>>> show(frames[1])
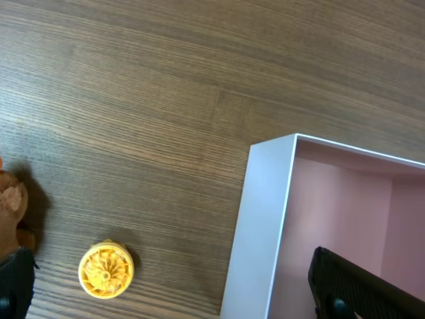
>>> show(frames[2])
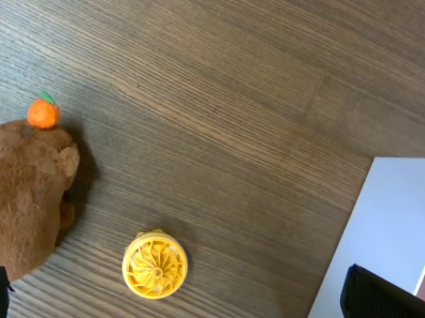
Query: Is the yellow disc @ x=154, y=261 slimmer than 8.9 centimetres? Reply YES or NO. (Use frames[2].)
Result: YES.
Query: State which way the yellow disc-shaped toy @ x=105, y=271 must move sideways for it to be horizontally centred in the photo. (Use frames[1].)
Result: Right.
